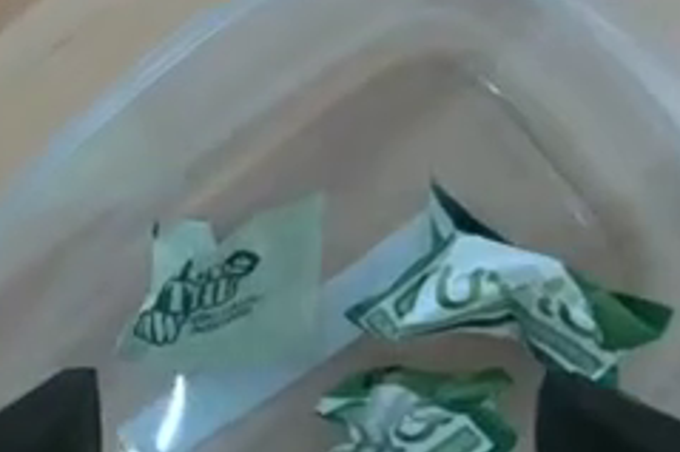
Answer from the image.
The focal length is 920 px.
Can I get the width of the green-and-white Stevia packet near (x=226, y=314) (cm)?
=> Something like 3.7 cm.
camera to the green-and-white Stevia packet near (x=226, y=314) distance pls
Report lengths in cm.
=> It's roughly 18.4 cm from the lens.
